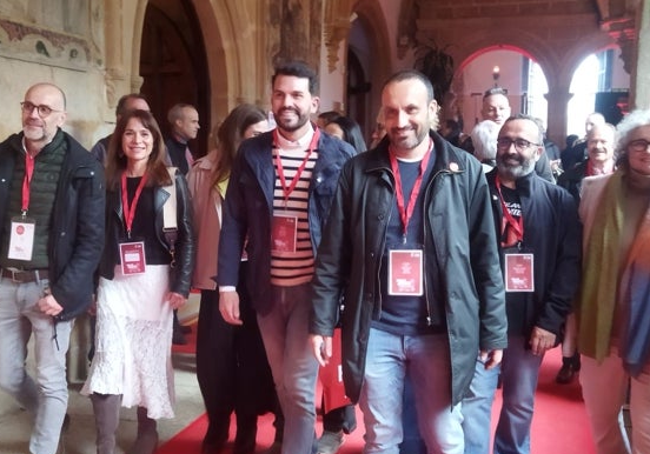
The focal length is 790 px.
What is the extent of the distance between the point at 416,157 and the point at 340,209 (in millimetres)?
295

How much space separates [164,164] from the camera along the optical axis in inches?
131

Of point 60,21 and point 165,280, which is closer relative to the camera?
point 165,280

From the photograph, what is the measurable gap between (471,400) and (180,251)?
1.34 meters

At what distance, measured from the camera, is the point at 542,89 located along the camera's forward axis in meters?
26.1

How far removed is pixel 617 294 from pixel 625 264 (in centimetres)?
11

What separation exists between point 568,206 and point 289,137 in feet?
3.57

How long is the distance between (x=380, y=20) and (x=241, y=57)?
21.5 feet

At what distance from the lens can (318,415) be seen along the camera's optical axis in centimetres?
407

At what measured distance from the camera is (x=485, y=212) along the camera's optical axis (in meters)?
2.54

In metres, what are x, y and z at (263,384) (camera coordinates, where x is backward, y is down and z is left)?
(-3.53, 0.71, 0.28)

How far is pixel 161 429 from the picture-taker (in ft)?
12.6

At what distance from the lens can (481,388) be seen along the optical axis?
9.52 ft

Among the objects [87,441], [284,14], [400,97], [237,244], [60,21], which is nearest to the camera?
[400,97]

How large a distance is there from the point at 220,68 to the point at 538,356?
4.80 metres

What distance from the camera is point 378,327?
2.50 meters

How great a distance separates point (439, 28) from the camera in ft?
52.0

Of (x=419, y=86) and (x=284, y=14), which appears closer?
(x=419, y=86)

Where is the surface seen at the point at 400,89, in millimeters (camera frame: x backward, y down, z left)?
(-2411, -414, -229)

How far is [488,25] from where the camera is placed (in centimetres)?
1585

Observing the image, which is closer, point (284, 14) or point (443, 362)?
point (443, 362)

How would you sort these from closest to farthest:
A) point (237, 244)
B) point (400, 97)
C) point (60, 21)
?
point (400, 97)
point (237, 244)
point (60, 21)

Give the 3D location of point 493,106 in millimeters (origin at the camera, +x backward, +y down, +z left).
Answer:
(-3878, -584, -817)
